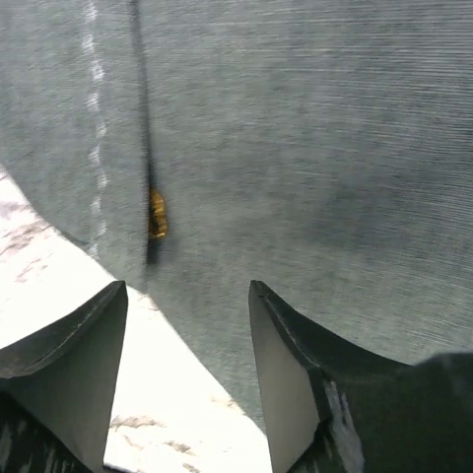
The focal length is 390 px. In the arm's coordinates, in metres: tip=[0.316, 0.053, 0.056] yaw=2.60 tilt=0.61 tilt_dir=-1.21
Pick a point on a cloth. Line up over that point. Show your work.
Cloth: pixel (328, 138)
Going straight down, the gripper lands at: (232, 241)
Offset right in the image ≈ 0.037 m
Offset up in the image ≈ 0.053 m
Image right, in the arm's axes = (cos(yaw), sin(yaw)) = (cos(2.60), sin(2.60)) = (-0.857, 0.516)
Image up, in the arm's axes = (-sin(yaw), cos(yaw)) = (-0.516, -0.857)
Move = offset right × image right + offset up × image up = 0.037 × (-0.857, 0.516) + 0.053 × (-0.516, -0.857) = (-0.059, -0.026) m
Goal = tip + move = (0.316, 0.053) + (-0.059, -0.026) = (0.257, 0.027) m
Distance to move = √((-0.059)² + (-0.026)²) = 0.064 m
Lined up to begin with (within 0.02 m)? 0.064 ≥ 0.02, so no
